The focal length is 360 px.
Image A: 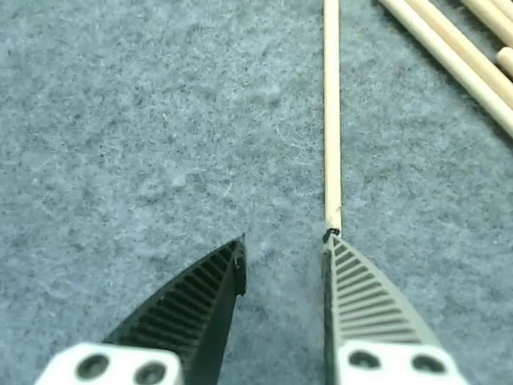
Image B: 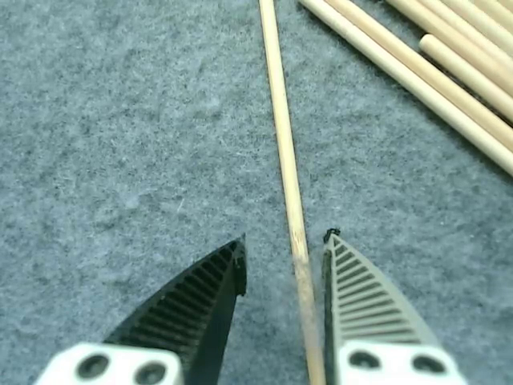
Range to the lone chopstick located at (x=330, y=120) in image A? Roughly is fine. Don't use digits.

fourteen centimetres

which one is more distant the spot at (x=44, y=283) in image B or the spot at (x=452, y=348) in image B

the spot at (x=44, y=283) in image B

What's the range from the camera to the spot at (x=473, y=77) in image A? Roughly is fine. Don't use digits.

thirteen centimetres

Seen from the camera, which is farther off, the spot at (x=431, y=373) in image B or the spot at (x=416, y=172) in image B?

the spot at (x=416, y=172) in image B

